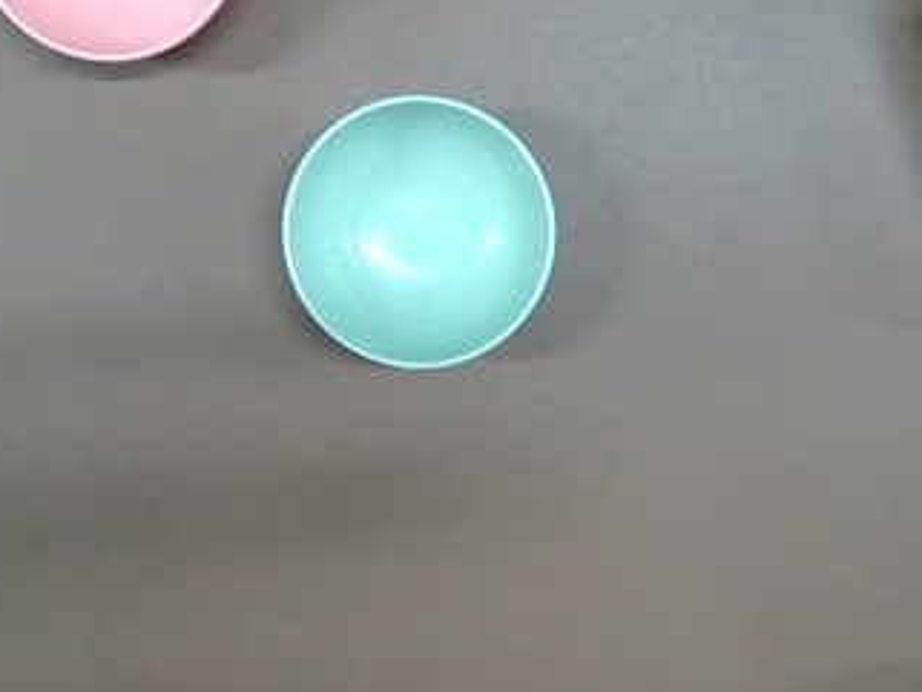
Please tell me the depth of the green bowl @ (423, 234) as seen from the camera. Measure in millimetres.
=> 599 millimetres
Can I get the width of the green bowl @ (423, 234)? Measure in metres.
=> 0.139 metres
